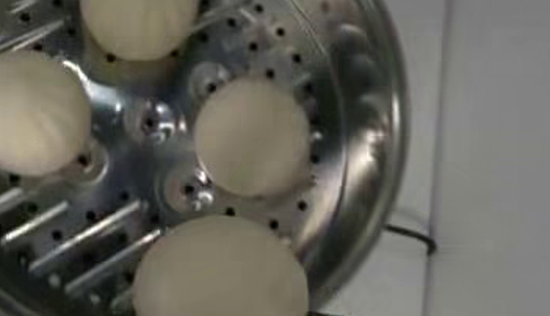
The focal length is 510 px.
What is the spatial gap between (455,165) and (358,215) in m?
0.289

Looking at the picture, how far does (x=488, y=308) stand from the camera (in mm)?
467

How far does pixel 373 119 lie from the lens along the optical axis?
320 millimetres

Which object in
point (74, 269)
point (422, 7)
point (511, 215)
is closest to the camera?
point (74, 269)

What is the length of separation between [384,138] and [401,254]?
0.260 m

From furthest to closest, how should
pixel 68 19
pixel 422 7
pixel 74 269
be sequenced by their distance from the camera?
pixel 422 7 > pixel 68 19 > pixel 74 269

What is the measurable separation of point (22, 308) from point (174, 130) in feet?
0.488

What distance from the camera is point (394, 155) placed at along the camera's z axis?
307 millimetres

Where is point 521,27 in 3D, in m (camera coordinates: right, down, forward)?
(0.229, -0.122, 0.536)

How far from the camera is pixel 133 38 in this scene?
1.065ft

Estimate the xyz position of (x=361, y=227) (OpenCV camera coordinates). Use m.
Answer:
(0.047, 0.039, 0.295)

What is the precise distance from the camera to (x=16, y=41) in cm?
32.5

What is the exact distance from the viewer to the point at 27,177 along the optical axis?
307mm

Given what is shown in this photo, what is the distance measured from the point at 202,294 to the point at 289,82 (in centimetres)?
20.1

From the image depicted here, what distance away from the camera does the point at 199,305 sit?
0.664 ft

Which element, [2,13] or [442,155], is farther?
[442,155]

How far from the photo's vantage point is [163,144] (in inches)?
13.34

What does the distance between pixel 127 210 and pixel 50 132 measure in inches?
2.83

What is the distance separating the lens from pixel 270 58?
0.370 meters

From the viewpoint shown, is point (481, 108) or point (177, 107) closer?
point (177, 107)

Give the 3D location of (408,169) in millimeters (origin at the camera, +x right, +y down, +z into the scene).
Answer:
(137, 14, 566)

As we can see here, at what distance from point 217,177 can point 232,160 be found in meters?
0.016

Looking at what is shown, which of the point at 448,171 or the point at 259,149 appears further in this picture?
the point at 448,171
